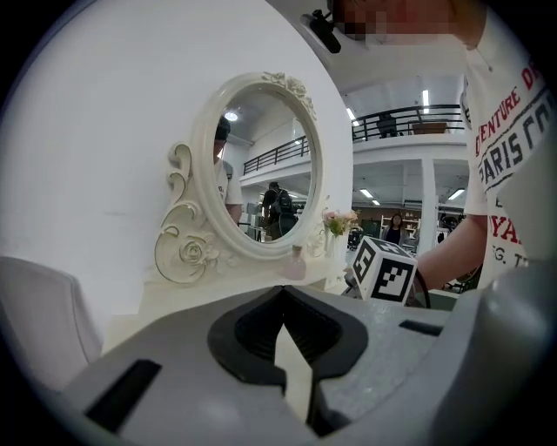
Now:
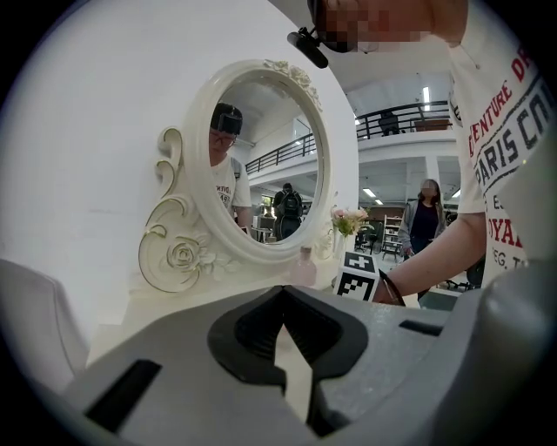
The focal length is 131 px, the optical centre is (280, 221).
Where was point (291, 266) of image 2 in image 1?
[284, 262]
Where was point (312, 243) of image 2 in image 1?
[304, 242]
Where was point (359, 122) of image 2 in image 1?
[358, 123]
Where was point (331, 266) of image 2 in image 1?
[322, 263]
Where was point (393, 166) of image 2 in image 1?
[390, 168]
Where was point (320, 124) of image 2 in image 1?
[314, 131]
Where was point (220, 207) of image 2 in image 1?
[223, 211]
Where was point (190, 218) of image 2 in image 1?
[198, 220]
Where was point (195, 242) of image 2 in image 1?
[203, 241]
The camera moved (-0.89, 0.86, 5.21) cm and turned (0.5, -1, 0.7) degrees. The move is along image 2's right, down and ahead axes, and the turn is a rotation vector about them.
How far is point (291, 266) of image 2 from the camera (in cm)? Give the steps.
In image 1: (284, 262)
Lens distortion: small
Corrected for the turn = (284, 262) rotated by (-0.5, 1, -0.7) degrees = (287, 263)
Shift in x = 287 − 291 = -4 px, too small to triangulate
Estimated depth ≈ 39.2 cm
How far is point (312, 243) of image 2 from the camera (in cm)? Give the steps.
In image 1: (304, 242)
Lens distortion: small
Corrected for the turn = (304, 242) rotated by (-0.5, 1, -0.7) degrees = (307, 243)
Shift in x = 307 − 312 = -5 px, too small to triangulate
Estimated depth ≈ 49.2 cm
